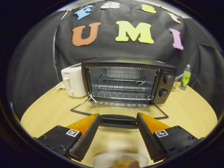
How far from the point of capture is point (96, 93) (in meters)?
0.304

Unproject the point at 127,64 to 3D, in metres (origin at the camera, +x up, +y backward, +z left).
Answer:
(0.063, -0.207, -0.042)

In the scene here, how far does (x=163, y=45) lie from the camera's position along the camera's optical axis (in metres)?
0.483

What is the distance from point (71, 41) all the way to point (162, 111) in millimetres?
931

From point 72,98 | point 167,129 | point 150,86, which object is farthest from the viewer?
point 72,98

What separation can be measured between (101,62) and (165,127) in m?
0.233

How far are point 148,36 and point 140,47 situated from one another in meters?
0.175

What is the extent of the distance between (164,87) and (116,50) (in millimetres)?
499

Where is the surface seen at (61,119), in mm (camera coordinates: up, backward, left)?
(-148, -214, 197)

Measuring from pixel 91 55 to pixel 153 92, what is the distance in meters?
0.577

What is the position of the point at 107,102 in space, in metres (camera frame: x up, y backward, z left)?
(-0.084, -0.305, 0.019)

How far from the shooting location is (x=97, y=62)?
0.729 feet

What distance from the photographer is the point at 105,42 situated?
55.3 cm

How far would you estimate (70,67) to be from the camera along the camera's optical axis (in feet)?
1.147

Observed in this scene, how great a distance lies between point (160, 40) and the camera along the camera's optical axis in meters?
0.473

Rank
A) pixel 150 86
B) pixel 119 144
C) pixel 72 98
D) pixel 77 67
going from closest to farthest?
pixel 119 144
pixel 150 86
pixel 77 67
pixel 72 98

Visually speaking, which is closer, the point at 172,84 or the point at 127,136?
the point at 127,136

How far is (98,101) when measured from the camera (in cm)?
31.4

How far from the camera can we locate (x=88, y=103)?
308mm

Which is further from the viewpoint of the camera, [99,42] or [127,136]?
[99,42]

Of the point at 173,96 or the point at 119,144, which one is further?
the point at 173,96

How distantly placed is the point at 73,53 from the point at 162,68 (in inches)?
28.93

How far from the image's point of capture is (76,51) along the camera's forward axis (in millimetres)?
603
